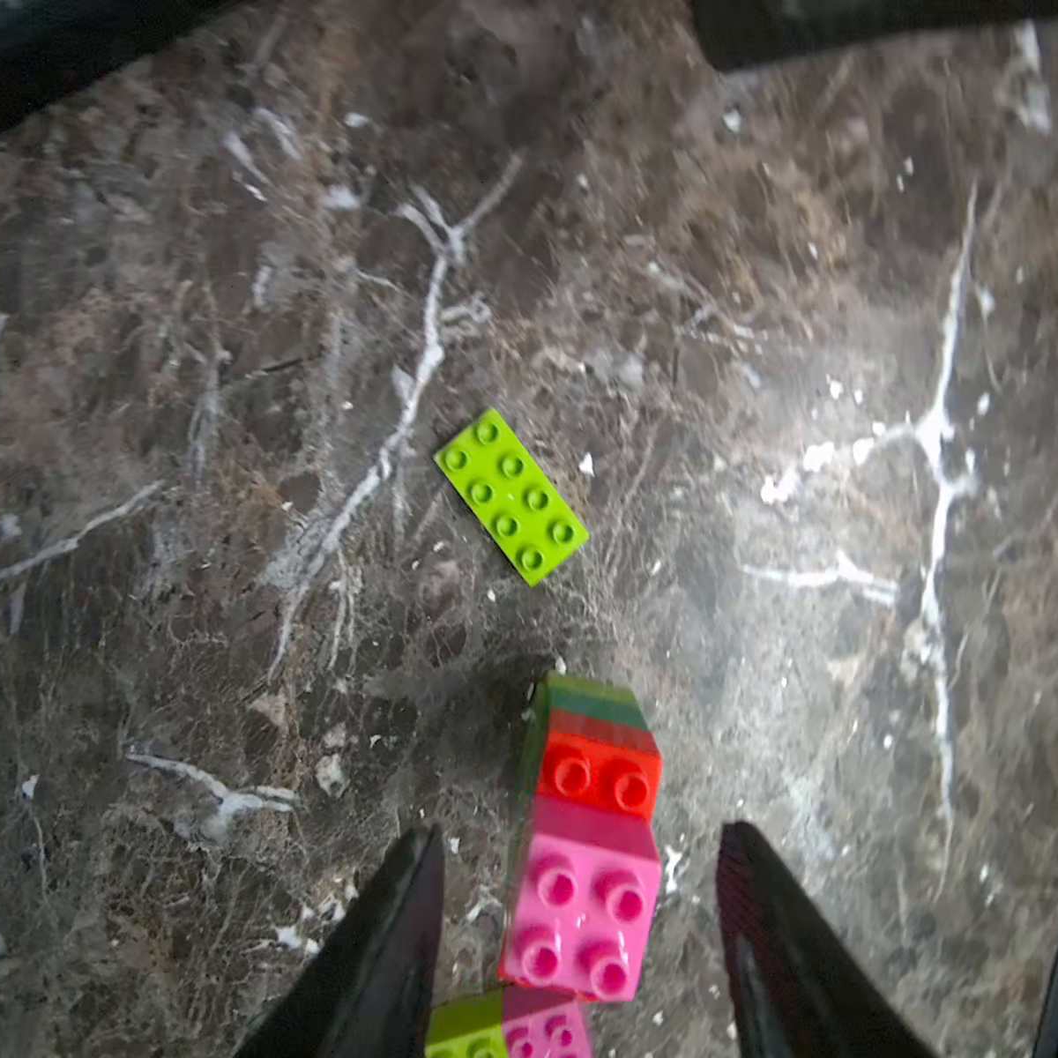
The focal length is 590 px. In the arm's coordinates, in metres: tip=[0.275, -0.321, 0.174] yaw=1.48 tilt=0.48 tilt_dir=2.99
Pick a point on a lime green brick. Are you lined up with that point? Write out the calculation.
Lime green brick: pixel (517, 504)
Going straight down, the gripper lands at: (563, 710)
Offset right in the image ≈ -0.017 m
Offset up in the image ≈ 0.056 m
Image right, in the arm's axes = (cos(yaw), sin(yaw)) = (cos(1.48), sin(1.48)) = (0.091, 0.996)
Image up, in the arm's axes = (-sin(yaw), cos(yaw)) = (-0.996, 0.091)
Move = offset right × image right + offset up × image up = -0.017 × (0.091, 0.996) + 0.056 × (-0.996, 0.091) = (-0.057, -0.012) m
Goal = tip + move = (0.275, -0.321) + (-0.057, -0.012) = (0.218, -0.333) m
Length of the move = √((-0.057)² + (-0.012)²) = 0.058 m
Lined up (within 0.02 m)? 0.058 ≥ 0.02, so no
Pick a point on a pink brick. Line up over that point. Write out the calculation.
Pink brick: pixel (577, 938)
Going straight down, the gripper lands at: (563, 710)
Offset right in the image ≈ 0.003 m
Offset up in the image ≈ -0.041 m
Image right, in the arm's axes = (cos(yaw), sin(yaw)) = (cos(1.48), sin(1.48)) = (0.091, 0.996)
Image up, in the arm's axes = (-sin(yaw), cos(yaw)) = (-0.996, 0.091)
Move = offset right × image right + offset up × image up = 0.003 × (0.091, 0.996) + (-0.041) × (-0.996, 0.091) = (0.041, -0.001) m
Goal = tip + move = (0.275, -0.321) + (0.041, -0.001) = (0.316, -0.322) m
Length of the move = √(0.041² + (-0.001)²) = 0.041 m
Lined up before the move (within 0.02 m)? 0.041 ≥ 0.02, so no
